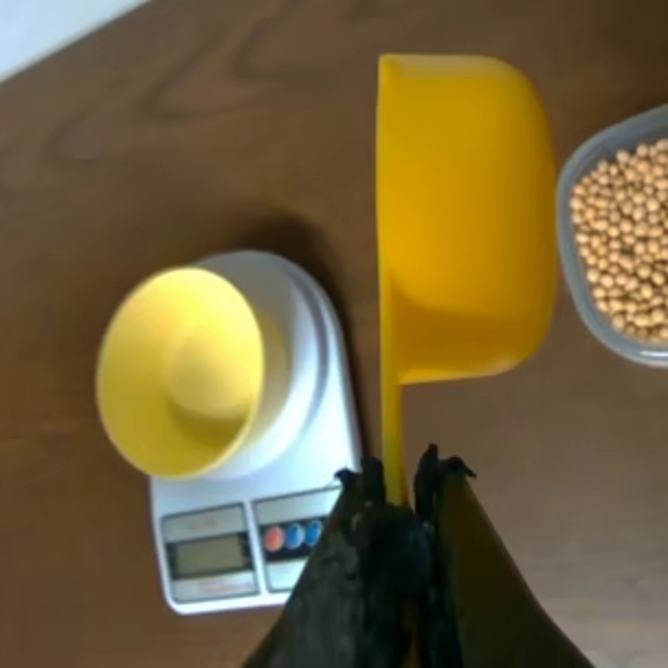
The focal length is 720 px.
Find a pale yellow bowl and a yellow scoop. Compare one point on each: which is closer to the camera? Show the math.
Pale yellow bowl: pixel (183, 357), depth ≈ 45.8 cm
Yellow scoop: pixel (466, 253), depth ≈ 10.3 cm
Depths: 10.3 < 45.8
Closer: yellow scoop
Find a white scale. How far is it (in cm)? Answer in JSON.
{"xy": [238, 517], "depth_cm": 44.1}
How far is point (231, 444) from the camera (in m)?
0.384
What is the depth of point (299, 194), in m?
0.495
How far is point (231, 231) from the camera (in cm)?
51.4
